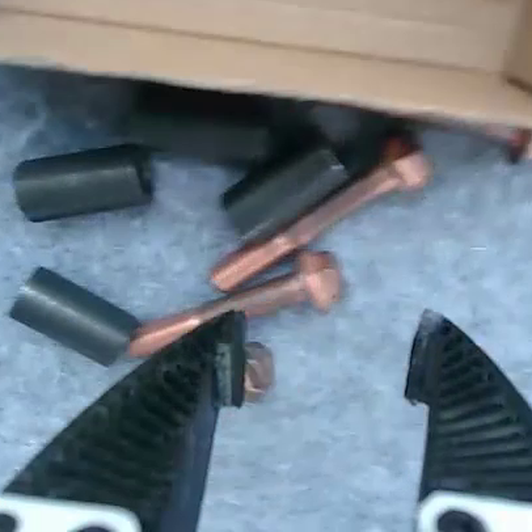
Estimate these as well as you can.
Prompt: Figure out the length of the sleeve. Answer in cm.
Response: Roughly 3.5 cm.

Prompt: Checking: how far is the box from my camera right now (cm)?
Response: Roughly 13.4 cm.

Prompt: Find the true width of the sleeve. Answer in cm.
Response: Roughly 1.8 cm.

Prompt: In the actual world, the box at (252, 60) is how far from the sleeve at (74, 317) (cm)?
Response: Roughly 9.6 cm.

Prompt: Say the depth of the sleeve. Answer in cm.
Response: Roughly 17.7 cm.

